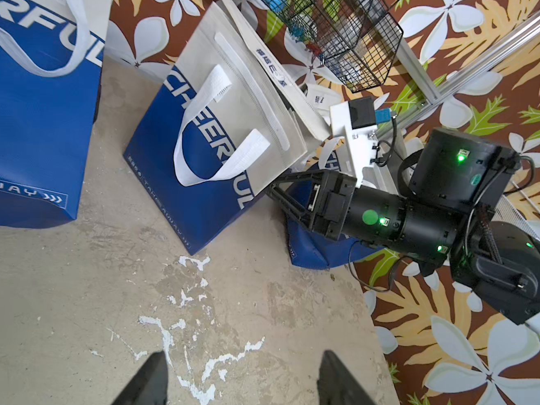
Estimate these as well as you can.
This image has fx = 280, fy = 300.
To point right at the bag @ (218, 137), I need to shift 3.6 centimeters to the left and 0.9 centimeters up.
